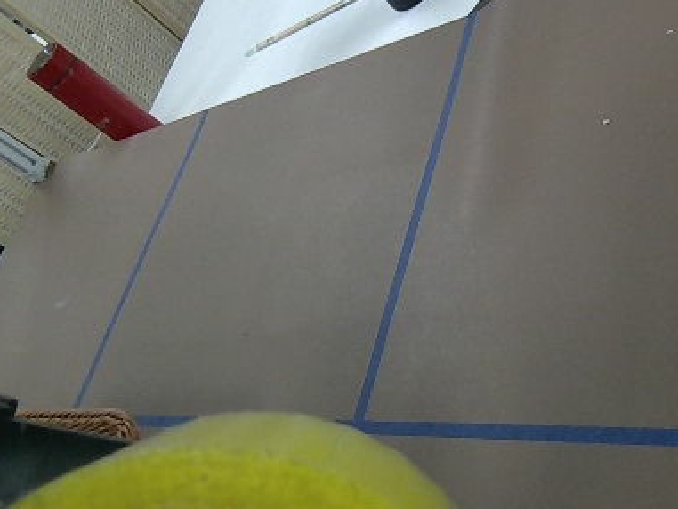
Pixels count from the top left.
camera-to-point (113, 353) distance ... 87.9 cm
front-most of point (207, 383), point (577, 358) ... Point (577, 358)
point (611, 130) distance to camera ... 56.5 cm
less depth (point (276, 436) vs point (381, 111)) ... Point (276, 436)
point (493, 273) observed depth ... 57.1 cm
